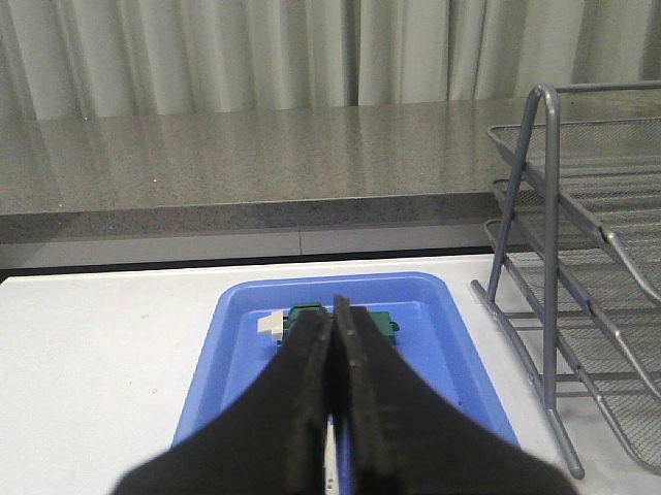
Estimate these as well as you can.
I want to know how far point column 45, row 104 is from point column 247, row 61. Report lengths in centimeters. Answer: Estimated: 49 cm.
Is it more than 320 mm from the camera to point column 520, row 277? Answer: Yep
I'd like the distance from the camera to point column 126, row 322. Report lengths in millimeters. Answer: Estimated at 603 mm.
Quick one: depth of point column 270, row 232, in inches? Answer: About 28 in.
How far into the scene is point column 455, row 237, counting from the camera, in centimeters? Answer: It's roughly 70 cm from the lens.
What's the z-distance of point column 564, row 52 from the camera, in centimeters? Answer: That's 122 cm.
